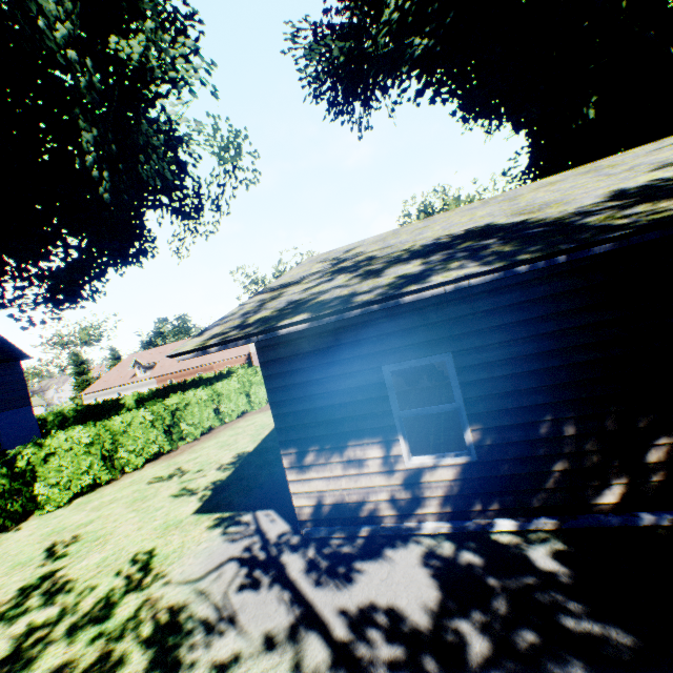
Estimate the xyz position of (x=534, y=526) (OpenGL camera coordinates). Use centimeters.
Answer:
(270, -259, -459)

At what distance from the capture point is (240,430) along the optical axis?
51.2 ft

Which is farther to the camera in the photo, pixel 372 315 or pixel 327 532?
pixel 327 532

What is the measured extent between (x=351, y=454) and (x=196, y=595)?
3107 millimetres

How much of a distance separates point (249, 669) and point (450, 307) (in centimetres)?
491

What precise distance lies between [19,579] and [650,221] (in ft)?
38.3

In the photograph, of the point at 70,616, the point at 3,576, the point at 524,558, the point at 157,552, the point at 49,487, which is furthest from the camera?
the point at 49,487

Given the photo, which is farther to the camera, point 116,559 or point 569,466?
point 116,559

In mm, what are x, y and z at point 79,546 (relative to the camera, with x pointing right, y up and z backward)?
(-5880, -4798, -7695)

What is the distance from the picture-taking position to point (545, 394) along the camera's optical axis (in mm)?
4508

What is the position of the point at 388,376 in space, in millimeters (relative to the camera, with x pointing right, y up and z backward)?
(795, -618, -5137)

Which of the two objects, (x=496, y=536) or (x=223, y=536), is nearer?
(x=496, y=536)

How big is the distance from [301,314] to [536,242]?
2.80 metres

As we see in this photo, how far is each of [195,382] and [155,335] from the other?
131ft

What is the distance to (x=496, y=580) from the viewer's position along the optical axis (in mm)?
4020

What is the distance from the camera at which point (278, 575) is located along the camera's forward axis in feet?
16.6

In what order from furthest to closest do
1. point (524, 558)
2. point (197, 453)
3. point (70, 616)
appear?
point (197, 453), point (70, 616), point (524, 558)

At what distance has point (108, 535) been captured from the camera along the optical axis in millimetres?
7867

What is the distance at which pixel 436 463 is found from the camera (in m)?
5.02

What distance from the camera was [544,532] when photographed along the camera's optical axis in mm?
4609

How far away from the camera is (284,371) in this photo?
18.7 ft

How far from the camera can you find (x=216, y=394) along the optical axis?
17500 mm

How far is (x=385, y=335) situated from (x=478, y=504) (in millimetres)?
2792
